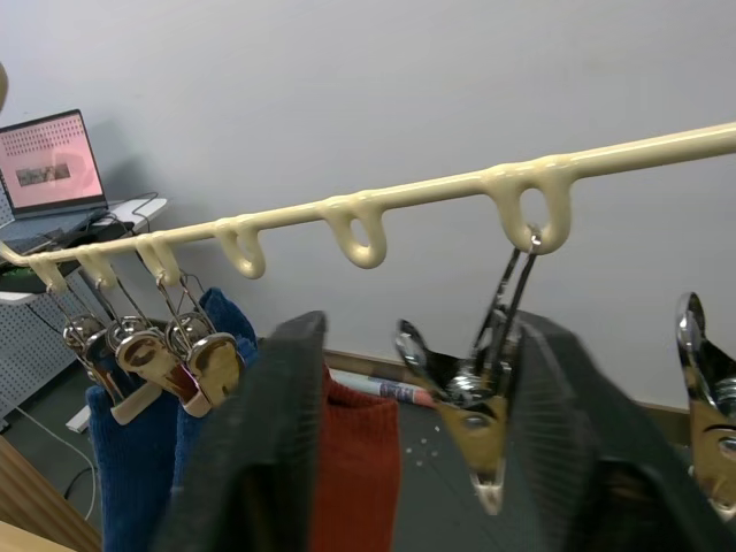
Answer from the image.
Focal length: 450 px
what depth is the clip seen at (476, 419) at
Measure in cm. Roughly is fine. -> It's roughly 10 centimeters from the lens.
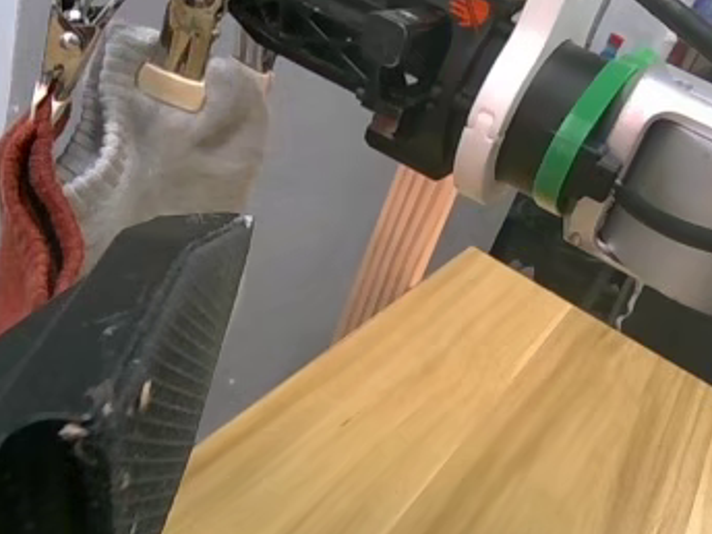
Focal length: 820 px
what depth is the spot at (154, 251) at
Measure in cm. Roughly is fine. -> It's roughly 8 centimeters from the lens.
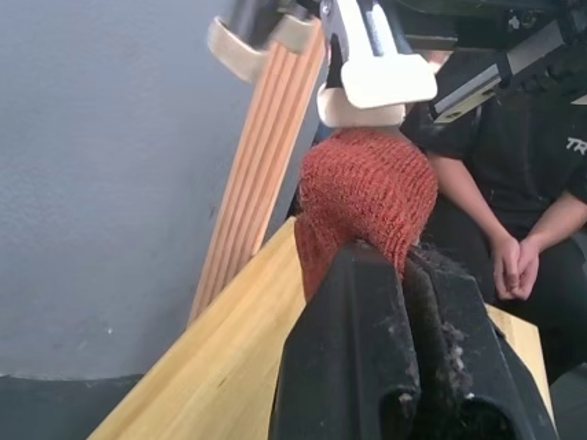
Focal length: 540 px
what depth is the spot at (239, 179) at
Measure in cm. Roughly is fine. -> It's roughly 52 centimeters from the lens.
